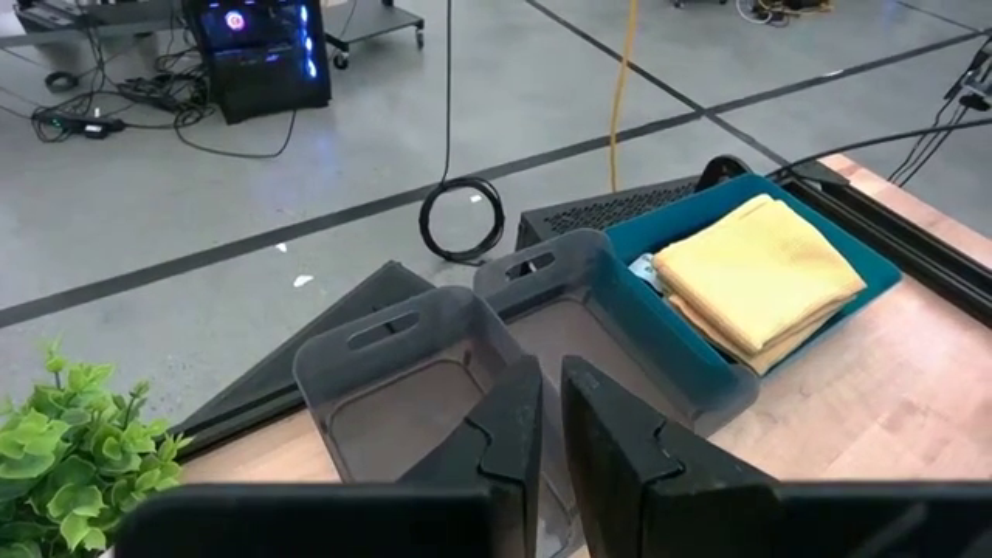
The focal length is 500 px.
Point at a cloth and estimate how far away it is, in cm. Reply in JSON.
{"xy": [760, 279], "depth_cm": 42.3}
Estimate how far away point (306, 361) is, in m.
0.330
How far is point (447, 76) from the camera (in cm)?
260.1
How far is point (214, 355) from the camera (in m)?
1.338
